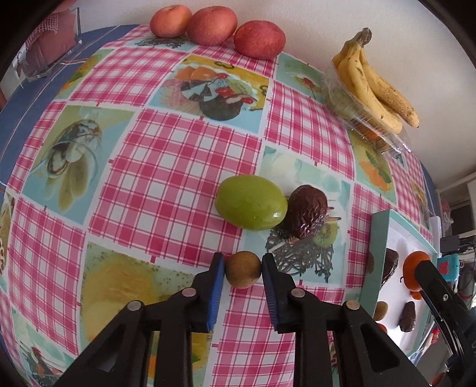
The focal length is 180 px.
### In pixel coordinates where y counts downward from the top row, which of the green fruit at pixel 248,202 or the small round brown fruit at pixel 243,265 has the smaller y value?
The green fruit

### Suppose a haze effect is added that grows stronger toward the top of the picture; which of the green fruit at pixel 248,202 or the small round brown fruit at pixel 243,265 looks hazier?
The green fruit

